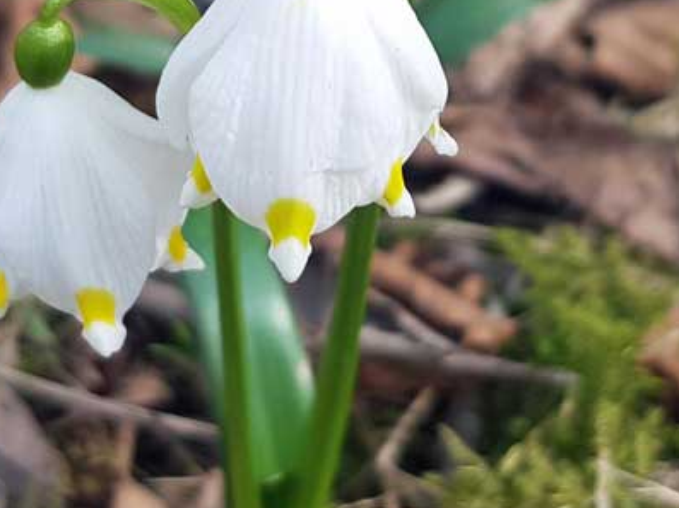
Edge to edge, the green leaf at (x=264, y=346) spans 8 mm.
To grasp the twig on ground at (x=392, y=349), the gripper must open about 3 mm.
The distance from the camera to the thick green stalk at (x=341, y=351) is 154 mm.
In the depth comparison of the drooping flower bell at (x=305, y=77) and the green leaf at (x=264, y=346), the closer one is the drooping flower bell.
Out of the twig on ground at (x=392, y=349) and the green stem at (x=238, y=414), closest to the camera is the green stem.
